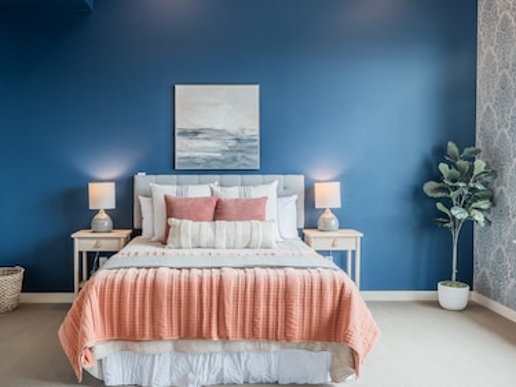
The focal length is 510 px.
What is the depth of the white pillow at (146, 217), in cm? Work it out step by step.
Opposite edges: (145, 196), (148, 238)
Physical size: about 38.8 cm
Size in the image = sqrt((148 - 145)^2 + (238 - 196)^2) = 42 px
Distance from the camera = focal length * physical size / size in the image = 510 * 38.8 / 42 = 471.1 cm
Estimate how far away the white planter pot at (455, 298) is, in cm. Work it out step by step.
Opposite edges: (436, 293), (469, 293)
Physical size: about 29.4 cm
Size in the image = 469 - 436 = 33 px
Distance from the camera = focal length * physical size / size in the image = 510 * 29.4 / 33 = 454.4 cm
